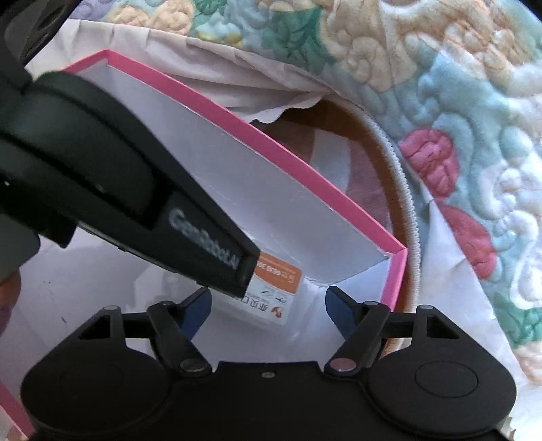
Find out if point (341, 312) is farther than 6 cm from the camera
yes
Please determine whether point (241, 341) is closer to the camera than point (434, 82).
no
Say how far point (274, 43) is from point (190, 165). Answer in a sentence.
The vector from point (274, 43) to point (190, 165) has a length of 11.5 cm.
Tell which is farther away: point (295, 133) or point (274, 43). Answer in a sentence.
In terms of distance to the camera, between point (295, 133) and point (274, 43) the larger belongs to point (295, 133).
